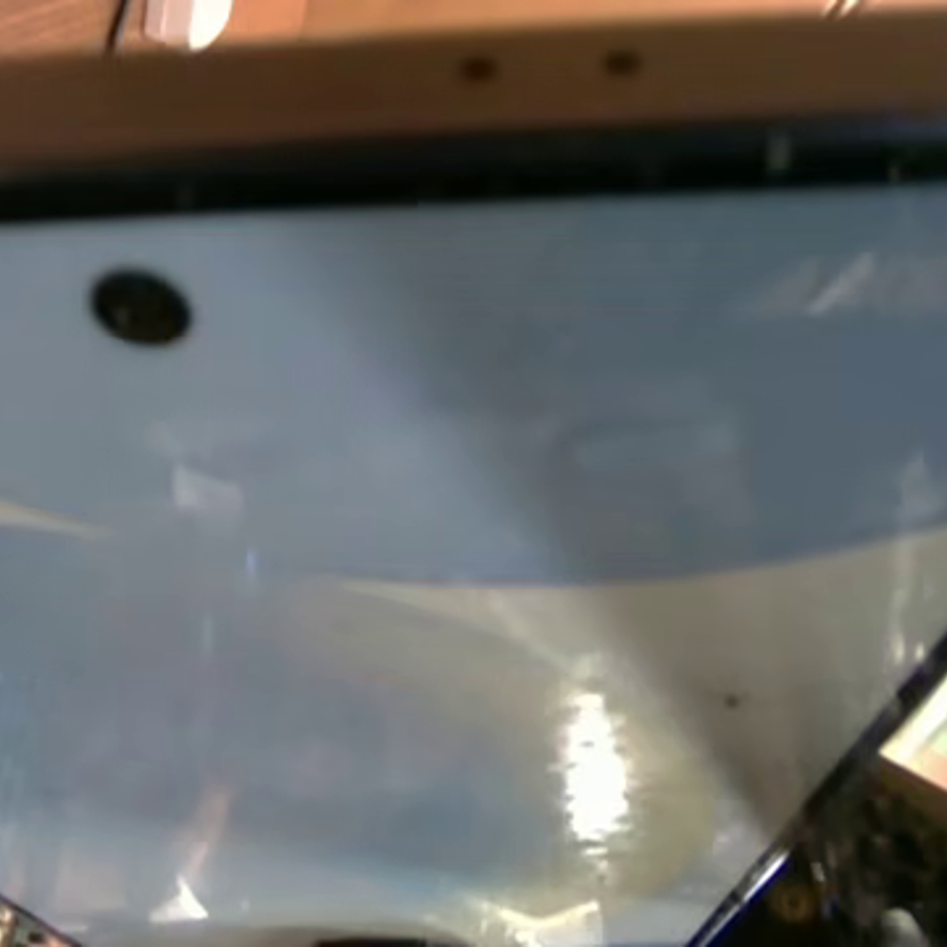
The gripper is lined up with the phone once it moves 0.004 meters left and 0.050 meters up.
